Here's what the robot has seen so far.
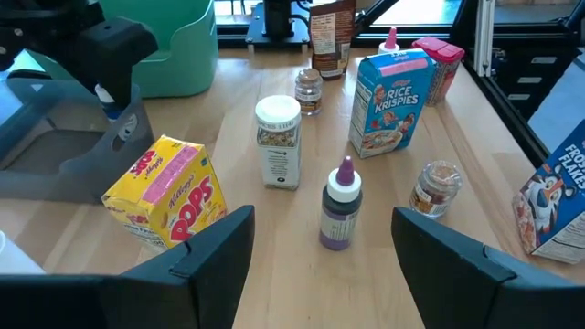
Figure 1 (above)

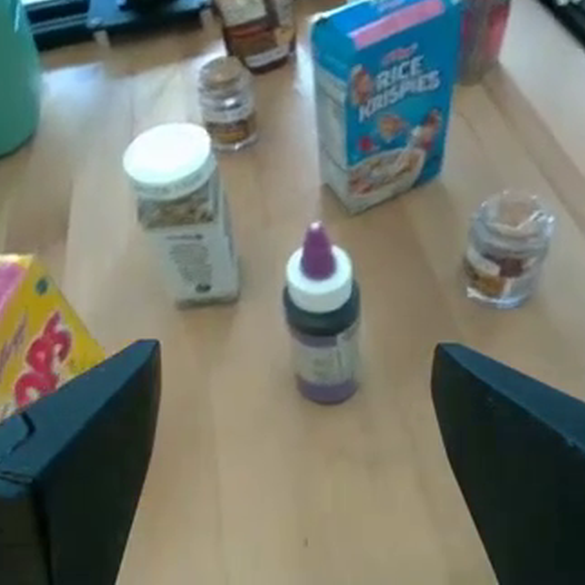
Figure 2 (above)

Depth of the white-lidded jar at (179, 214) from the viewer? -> About 12 inches.
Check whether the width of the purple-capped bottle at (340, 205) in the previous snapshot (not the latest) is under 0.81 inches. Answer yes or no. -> No.
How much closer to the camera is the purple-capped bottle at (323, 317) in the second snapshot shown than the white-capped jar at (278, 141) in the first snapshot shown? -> 2 inches.
